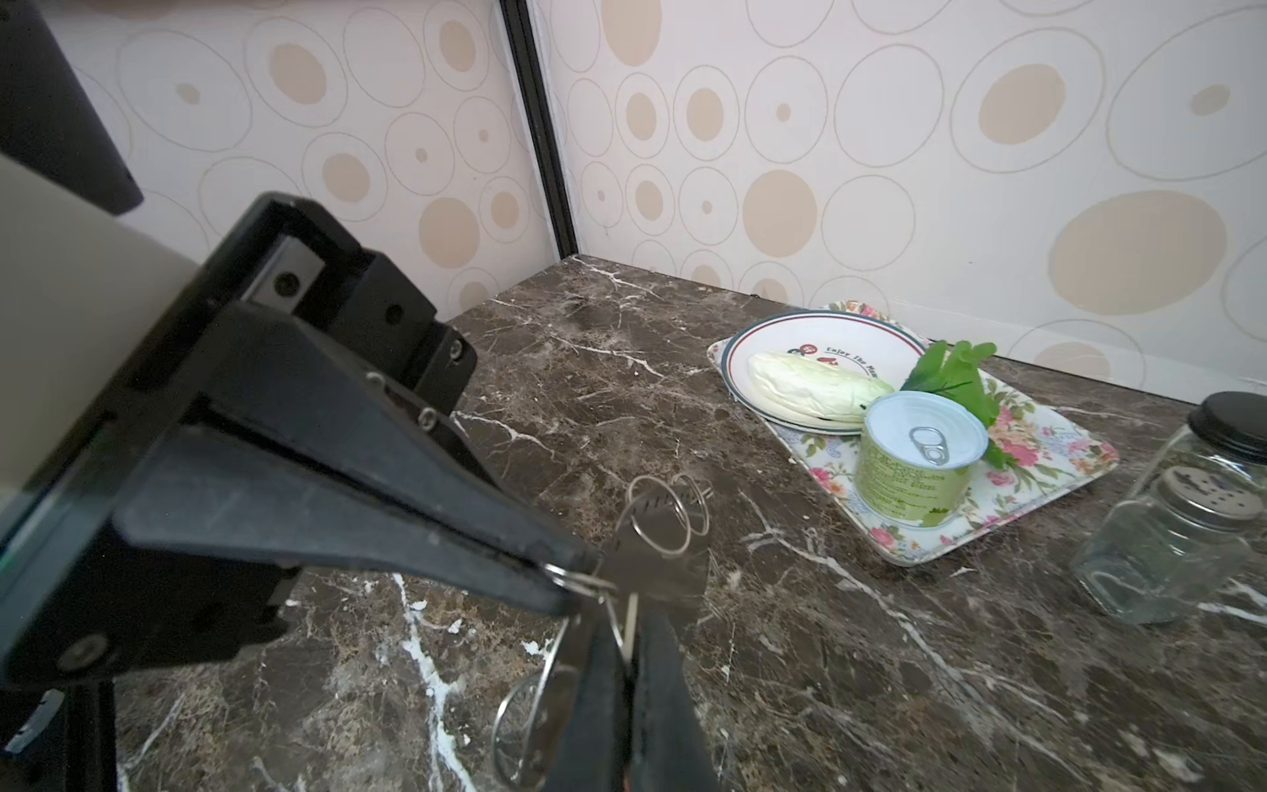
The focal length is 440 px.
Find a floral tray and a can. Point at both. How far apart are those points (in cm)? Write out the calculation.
Floral tray: at (1062, 457), depth ≈ 35.2 cm
Can: at (926, 441), depth ≈ 30.7 cm
Gap across the image ≈ 14.1 cm
Depth gap = 35.2 − 30.7 = 4.5 cm
Distance = √(gap across the image² + depth gap²) = √(14.1² + 4.5²) = 14.8 cm
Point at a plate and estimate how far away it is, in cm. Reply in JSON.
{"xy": [855, 342], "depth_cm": 48.5}
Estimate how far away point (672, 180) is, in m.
0.674
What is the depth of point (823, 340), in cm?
50.0
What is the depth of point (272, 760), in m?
0.273
